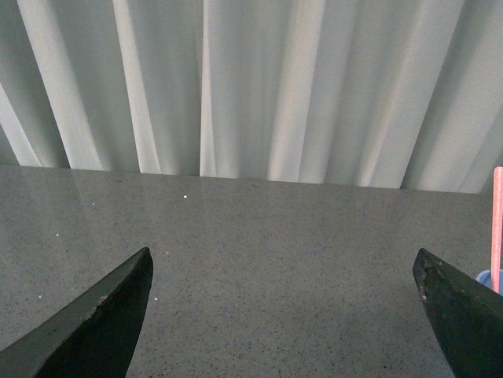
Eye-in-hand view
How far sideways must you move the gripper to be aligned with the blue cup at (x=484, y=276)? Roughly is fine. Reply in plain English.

Seen from the wrist camera, the blue cup at (x=484, y=276) is offset from the fingertips by 0.26 meters to the right.

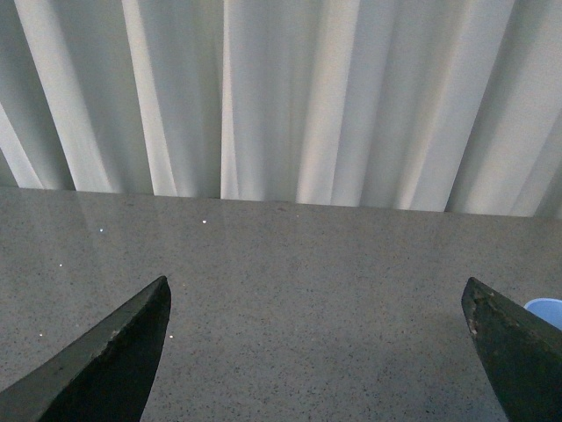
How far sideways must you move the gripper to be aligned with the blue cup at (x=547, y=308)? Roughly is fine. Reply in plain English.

Seen from the wrist camera, the blue cup at (x=547, y=308) is offset from the fingertips by 0.25 meters to the right.

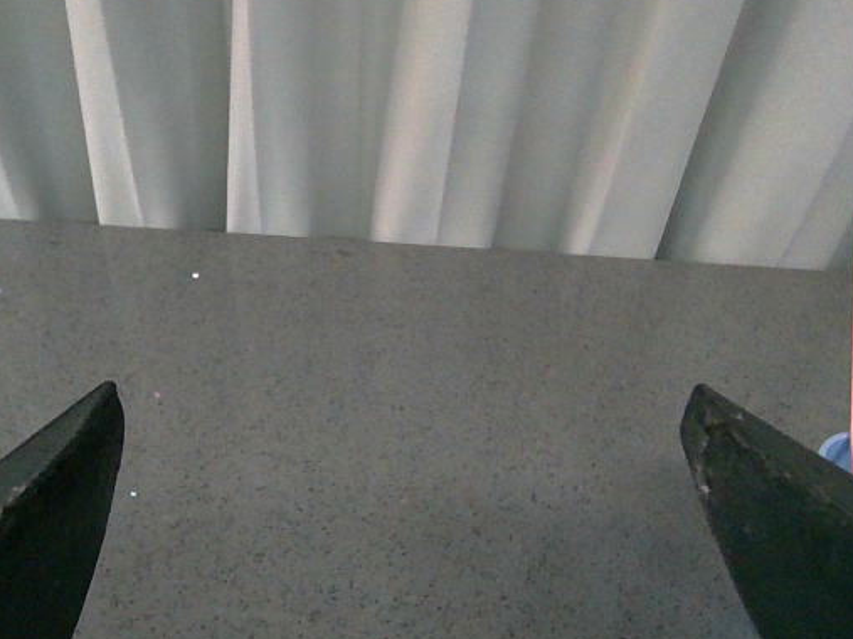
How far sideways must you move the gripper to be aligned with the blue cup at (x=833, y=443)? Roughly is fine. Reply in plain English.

Seen from the wrist camera, the blue cup at (x=833, y=443) is offset from the fingertips by 0.25 meters to the right.

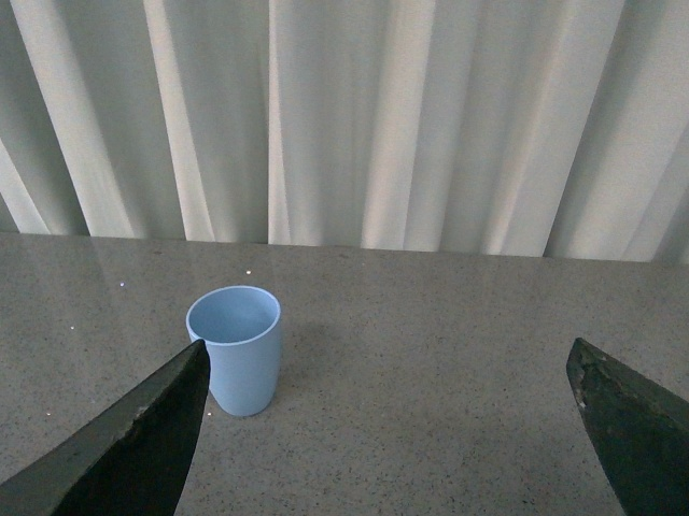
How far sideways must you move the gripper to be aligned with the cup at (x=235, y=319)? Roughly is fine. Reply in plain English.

Seen from the wrist camera, the cup at (x=235, y=319) is offset from the fingertips by 0.11 meters to the left.

